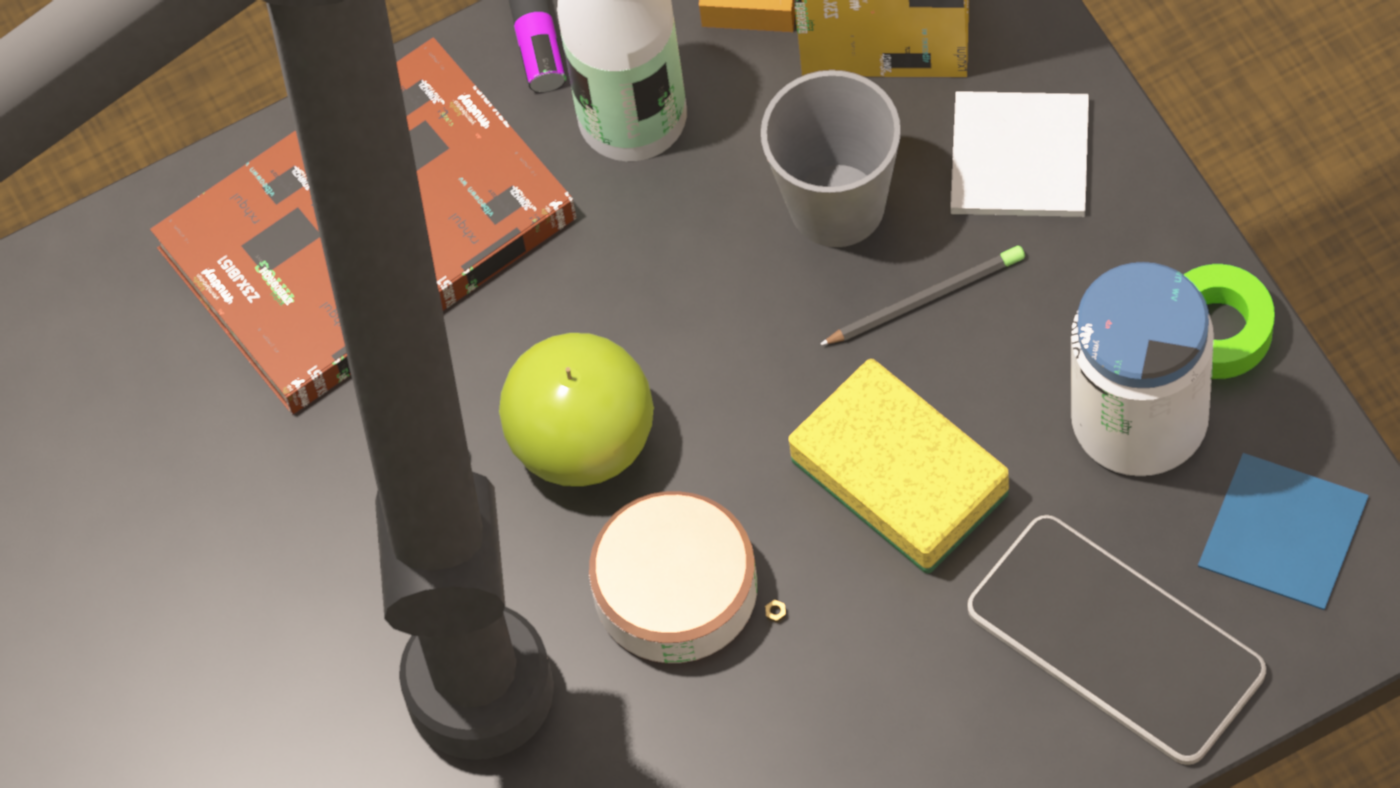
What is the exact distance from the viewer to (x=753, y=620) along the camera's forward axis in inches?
95.91

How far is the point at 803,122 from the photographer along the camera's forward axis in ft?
8.23

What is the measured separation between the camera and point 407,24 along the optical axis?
11.796 ft

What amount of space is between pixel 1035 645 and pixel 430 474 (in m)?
0.41

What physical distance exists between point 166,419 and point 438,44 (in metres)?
0.26

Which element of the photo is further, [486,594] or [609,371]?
[609,371]

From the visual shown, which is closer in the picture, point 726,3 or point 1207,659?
point 1207,659

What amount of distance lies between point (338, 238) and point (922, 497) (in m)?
0.56

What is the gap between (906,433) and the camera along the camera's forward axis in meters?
2.44

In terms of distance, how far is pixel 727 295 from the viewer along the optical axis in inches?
99.24

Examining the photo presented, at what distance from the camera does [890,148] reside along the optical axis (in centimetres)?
248.2

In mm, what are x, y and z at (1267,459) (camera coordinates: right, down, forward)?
(296, 34, 2456)

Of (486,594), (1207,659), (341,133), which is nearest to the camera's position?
(341,133)

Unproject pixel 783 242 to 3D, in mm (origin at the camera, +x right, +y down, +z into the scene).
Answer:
(45, -81, 2533)

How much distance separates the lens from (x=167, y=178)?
257.6cm

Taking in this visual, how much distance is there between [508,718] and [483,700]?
0.052 feet

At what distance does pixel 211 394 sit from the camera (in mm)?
2516
